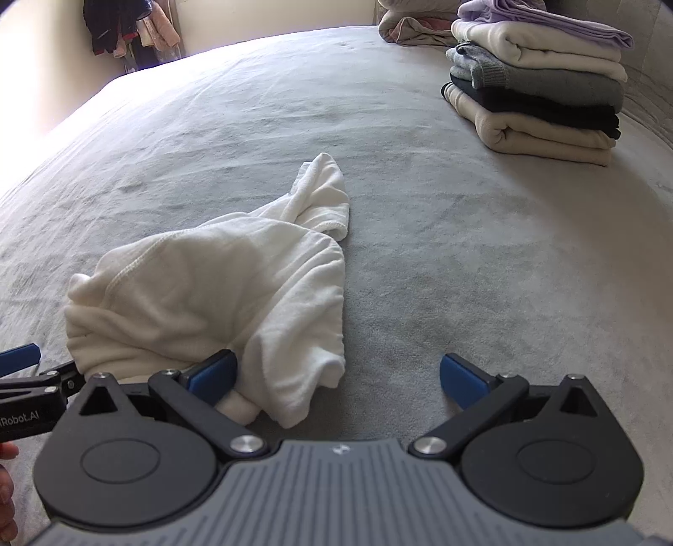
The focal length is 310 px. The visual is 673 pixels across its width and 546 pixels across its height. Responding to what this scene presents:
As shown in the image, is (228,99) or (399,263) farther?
(228,99)

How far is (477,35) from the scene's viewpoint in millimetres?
241

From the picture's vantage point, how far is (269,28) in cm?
173.3

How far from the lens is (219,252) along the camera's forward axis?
13.7 cm

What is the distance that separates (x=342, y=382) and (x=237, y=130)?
0.351 metres

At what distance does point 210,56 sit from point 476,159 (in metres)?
1.179

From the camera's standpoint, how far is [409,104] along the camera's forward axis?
36.5 centimetres

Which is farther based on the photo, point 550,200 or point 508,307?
point 550,200

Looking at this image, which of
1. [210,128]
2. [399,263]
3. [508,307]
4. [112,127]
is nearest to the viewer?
[508,307]

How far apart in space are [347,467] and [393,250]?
169 mm

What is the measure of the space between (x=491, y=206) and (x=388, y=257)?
10.5cm

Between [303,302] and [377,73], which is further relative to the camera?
[377,73]

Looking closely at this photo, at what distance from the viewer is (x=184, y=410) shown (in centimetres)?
6.6

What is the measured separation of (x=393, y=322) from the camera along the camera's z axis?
6.73 inches

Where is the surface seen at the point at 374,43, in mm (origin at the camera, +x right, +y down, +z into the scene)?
(103, -665, 694)

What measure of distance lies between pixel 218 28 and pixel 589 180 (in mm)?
2611

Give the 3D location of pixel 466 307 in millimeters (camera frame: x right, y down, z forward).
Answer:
(75, 16, 173)

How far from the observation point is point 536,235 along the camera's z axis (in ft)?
0.670

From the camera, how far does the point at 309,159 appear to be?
11.48 inches

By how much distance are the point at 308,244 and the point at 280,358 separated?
62 millimetres

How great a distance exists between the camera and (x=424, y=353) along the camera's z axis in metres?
0.158

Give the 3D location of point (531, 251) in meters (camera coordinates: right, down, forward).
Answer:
(0.139, -0.020, 0.195)

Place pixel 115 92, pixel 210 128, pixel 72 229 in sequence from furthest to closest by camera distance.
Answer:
pixel 115 92
pixel 210 128
pixel 72 229
